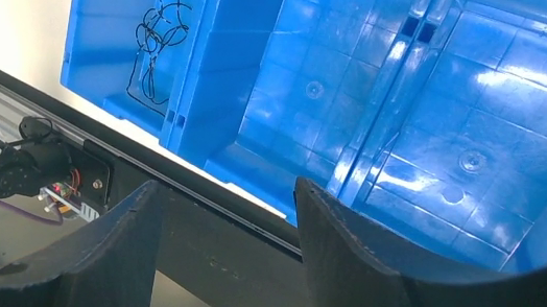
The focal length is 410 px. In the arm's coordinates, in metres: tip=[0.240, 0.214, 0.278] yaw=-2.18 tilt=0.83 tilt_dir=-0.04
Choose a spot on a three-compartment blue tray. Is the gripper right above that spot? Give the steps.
Three-compartment blue tray: pixel (366, 71)
Going straight down, the gripper lands at: (378, 102)
Gap right in the picture ≈ -0.011 m
Gap up in the picture ≈ 0.029 m
Picture right, in the arm's axes = (cos(yaw), sin(yaw)) = (cos(-2.18), sin(-2.18)) = (-0.572, -0.820)
Picture up, in the arm's axes = (-sin(yaw), cos(yaw)) = (0.820, -0.572)
Move = gap right × picture right + gap up × picture up = -0.011 × (-0.572, -0.820) + 0.029 × (0.820, -0.572) = (0.030, -0.008) m
New position = tip + move = (0.240, 0.214) + (0.030, -0.008) = (0.270, 0.206) m
Length of the move = √(0.030² + (-0.008)²) = 0.031 m
Lined up (within 0.02 m)? 0.031 ≥ 0.02, so no
